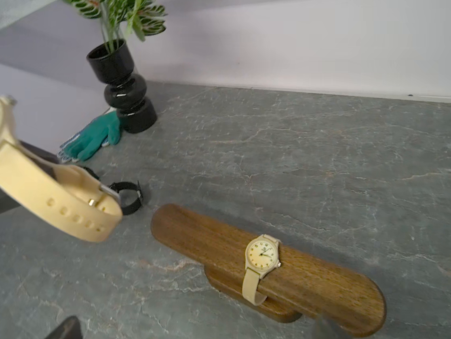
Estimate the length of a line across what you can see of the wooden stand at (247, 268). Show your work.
True span ≈ 24.1 cm
Edges: (151, 230), (383, 323)
Span in pixels = √((383 - 151)² + (323 - 230)²) = 250 px
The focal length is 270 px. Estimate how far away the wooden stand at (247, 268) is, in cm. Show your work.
Distance from the camera = focal length · true span / span in pixels = 270 · 24.1 / 250 = 26.0 cm
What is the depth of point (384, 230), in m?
0.342
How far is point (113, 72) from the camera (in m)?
0.573
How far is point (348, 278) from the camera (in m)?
0.235
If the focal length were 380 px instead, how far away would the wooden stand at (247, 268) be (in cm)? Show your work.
Distance from the camera = focal length · true span / span in pixels = 380 · 24.1 / 250 = 36.6 cm
